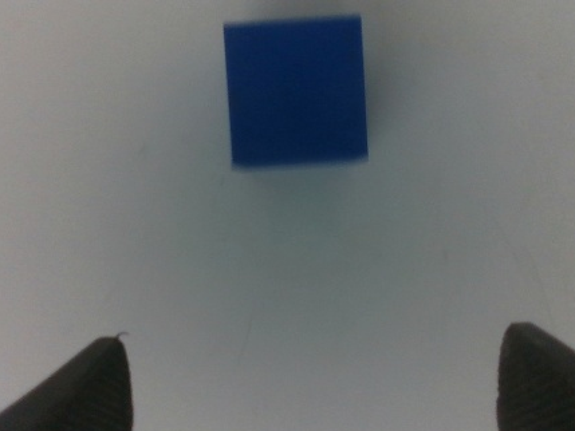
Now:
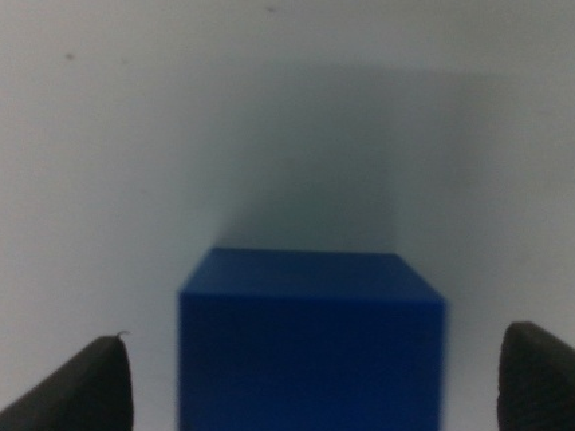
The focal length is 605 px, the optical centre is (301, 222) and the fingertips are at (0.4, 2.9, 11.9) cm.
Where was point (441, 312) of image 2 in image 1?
[359, 28]
